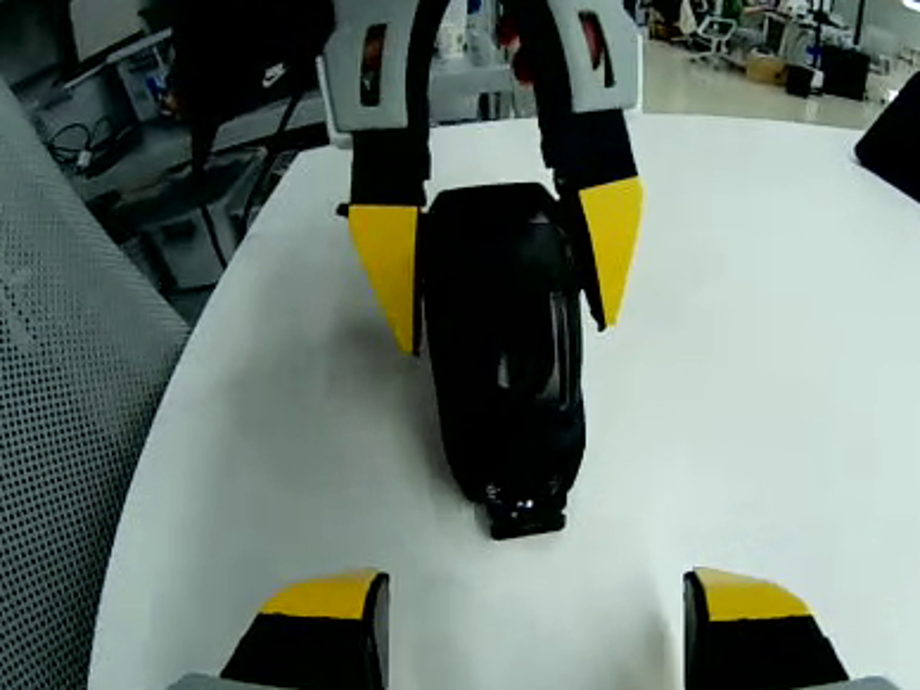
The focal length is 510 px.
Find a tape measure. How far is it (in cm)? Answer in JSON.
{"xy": [501, 354], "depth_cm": 13.0}
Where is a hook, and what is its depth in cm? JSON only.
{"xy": [522, 513], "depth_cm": 14.7}
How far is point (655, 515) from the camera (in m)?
0.158
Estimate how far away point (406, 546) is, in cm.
15.2
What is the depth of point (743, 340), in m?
0.222
